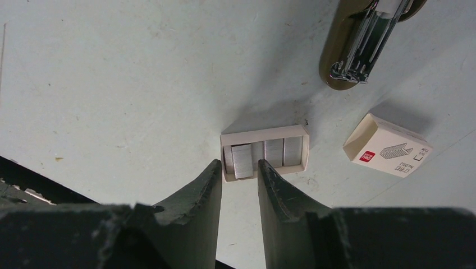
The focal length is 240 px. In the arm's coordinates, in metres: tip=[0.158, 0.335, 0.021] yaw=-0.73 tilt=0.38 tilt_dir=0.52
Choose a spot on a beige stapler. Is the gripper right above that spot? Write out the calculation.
Beige stapler: pixel (367, 18)
Going straight down, the gripper lands at: (238, 161)
Error right in the image: about 0.063 m
Error up in the image: about 0.081 m
Image right, in the arm's axes = (cos(yaw), sin(yaw)) = (cos(-0.73), sin(-0.73)) = (0.745, -0.667)
Image up, in the arm's axes = (-sin(yaw), cos(yaw)) = (0.667, 0.745)
Move = error right * image right + error up * image up = 0.063 * (0.745, -0.667) + 0.081 * (0.667, 0.745) = (0.101, 0.018) m
New position = tip + move = (0.158, 0.335) + (0.101, 0.018) = (0.259, 0.353) m
Length of the move = sqrt(0.101^2 + 0.018^2) = 0.103 m
Lined up (within 0.02 m)? 0.103 >= 0.02, so no
